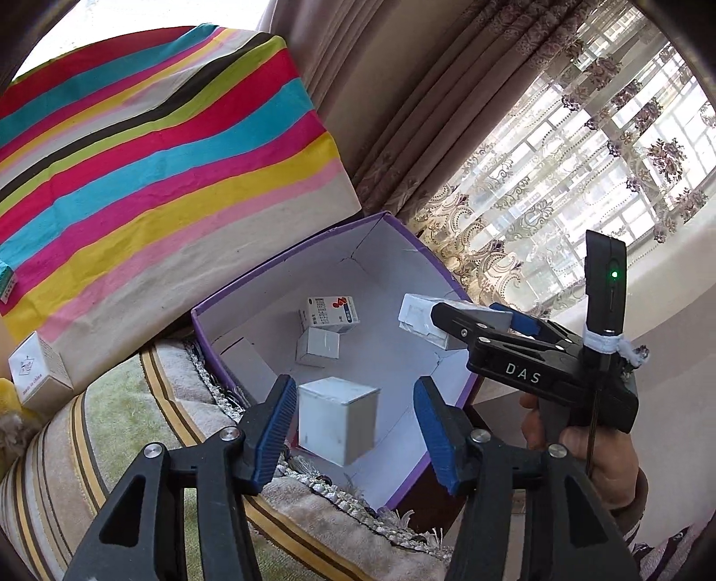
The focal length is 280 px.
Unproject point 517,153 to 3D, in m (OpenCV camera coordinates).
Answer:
(0.574, -0.545, 0.719)

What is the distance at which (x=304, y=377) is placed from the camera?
32.8 cm

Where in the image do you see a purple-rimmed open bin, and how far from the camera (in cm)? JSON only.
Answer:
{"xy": [286, 264], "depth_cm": 28.3}

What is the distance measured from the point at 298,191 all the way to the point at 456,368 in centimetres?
32.5

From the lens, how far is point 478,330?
16.0 centimetres

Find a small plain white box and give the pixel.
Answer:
(338, 420)

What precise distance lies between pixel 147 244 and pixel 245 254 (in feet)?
0.331

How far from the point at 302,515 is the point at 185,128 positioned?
47.2 cm

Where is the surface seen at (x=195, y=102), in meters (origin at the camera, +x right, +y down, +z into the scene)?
(-0.253, -0.332, 0.293)

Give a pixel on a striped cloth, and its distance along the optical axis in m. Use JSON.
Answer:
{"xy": [156, 148], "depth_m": 0.250}

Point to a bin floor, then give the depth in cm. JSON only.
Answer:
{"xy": [317, 352], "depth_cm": 30.7}

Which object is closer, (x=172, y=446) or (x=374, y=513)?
(x=172, y=446)

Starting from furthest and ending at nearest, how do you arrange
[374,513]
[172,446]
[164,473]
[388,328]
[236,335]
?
1. [388,328]
2. [236,335]
3. [374,513]
4. [172,446]
5. [164,473]

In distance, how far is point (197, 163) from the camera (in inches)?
10.61

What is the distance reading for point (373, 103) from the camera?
71.1cm

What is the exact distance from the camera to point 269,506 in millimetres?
102

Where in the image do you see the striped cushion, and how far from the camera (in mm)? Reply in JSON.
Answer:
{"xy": [134, 429], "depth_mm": 102}

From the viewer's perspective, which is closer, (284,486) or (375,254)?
(284,486)

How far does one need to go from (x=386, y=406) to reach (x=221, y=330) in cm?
23.6

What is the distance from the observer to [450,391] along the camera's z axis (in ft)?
1.081

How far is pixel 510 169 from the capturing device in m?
0.765

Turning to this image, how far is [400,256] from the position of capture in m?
0.405
